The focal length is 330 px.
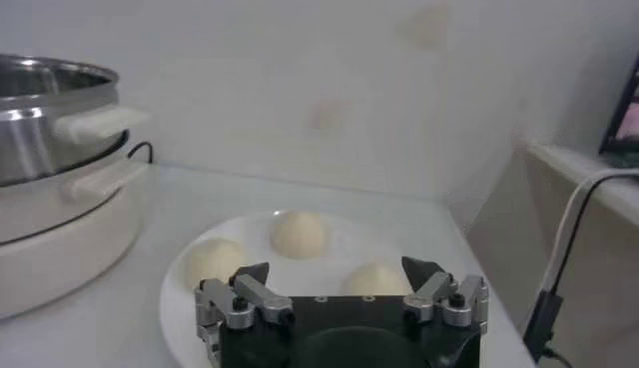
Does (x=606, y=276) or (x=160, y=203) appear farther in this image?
(x=606, y=276)

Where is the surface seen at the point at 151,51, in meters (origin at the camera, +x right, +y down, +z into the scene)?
(-0.312, -0.253, 0.596)

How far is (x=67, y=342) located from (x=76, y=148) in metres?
0.191

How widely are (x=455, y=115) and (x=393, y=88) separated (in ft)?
0.423

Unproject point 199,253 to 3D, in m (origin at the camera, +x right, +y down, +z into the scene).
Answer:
(-0.150, 0.077, 0.401)

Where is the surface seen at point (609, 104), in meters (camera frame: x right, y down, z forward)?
(0.522, -0.155, 0.592)

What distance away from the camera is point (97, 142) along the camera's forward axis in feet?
1.157

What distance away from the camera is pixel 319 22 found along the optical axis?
56.1cm

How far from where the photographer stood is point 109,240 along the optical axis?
394mm

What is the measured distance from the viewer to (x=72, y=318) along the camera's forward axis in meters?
0.345

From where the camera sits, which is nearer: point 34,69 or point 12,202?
point 12,202

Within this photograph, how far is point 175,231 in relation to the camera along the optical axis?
0.500 meters

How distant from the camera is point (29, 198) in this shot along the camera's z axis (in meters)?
0.301

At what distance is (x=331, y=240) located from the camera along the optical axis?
505 mm

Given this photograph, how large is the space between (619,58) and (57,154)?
2.705 ft

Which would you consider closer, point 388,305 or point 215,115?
point 388,305

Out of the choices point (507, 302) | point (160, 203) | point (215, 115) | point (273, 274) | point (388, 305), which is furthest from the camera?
point (507, 302)

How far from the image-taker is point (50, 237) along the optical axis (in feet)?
1.077

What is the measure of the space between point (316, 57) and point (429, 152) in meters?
0.283

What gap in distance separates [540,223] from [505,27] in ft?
1.341

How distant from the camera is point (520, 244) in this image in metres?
0.727

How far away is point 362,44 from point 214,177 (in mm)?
386

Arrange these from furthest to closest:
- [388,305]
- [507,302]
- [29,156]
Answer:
[507,302], [29,156], [388,305]
